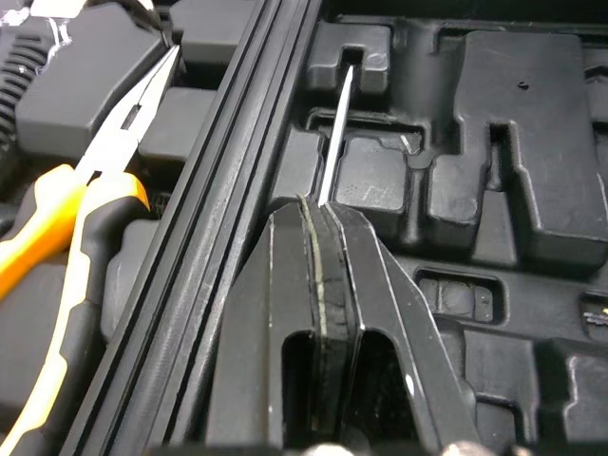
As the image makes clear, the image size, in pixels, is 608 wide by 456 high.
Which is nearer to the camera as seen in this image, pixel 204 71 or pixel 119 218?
pixel 119 218

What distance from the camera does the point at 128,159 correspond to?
11.2cm

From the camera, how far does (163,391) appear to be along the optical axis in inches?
2.98

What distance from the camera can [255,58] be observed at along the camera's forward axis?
0.120 metres

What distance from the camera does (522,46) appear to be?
124 millimetres

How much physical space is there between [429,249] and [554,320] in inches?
1.39

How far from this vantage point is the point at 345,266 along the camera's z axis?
6.5 centimetres

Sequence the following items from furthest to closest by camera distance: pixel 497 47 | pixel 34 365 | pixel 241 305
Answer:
pixel 497 47, pixel 34 365, pixel 241 305

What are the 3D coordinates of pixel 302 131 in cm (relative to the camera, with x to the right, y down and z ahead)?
(0.0, -3.0, 11.5)

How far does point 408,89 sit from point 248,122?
0.064 m

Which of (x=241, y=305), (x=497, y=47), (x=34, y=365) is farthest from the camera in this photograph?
(x=497, y=47)

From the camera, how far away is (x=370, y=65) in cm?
12.7

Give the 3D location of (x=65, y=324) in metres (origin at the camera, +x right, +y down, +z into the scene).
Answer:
(-0.054, 0.022, 0.085)

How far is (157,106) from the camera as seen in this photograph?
4.83 inches

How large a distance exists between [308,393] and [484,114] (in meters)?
0.098

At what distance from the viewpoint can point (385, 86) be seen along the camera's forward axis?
0.130 m

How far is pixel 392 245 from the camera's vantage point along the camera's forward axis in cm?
10.7

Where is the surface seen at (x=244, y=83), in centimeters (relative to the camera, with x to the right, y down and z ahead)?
(-1.8, -4.5, 11.5)

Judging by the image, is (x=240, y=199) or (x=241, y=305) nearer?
(x=241, y=305)

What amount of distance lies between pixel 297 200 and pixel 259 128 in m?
0.025

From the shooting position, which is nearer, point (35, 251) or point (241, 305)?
point (241, 305)

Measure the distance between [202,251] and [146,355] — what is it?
0.026m
